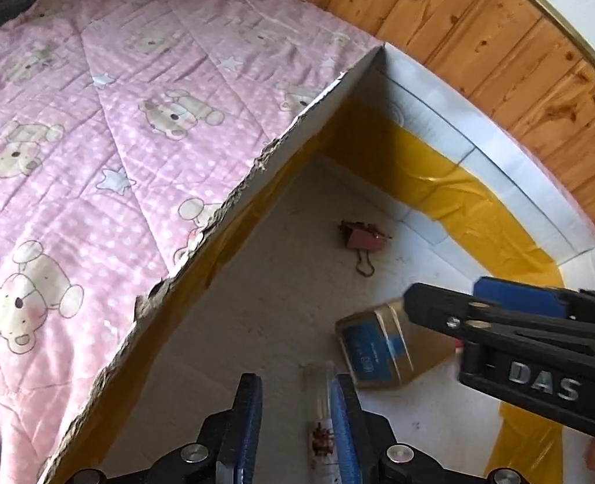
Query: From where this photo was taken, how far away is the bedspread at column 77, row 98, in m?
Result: I'd say 0.240 m.
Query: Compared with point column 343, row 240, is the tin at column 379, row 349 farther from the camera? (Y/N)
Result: N
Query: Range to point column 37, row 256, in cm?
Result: Maybe 17.2 cm.
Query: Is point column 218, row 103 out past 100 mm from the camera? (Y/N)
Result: Y
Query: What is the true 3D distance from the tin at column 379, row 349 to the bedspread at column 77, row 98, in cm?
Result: Estimated: 29.3 cm.
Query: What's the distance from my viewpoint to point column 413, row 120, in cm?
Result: 22.4 cm or so.
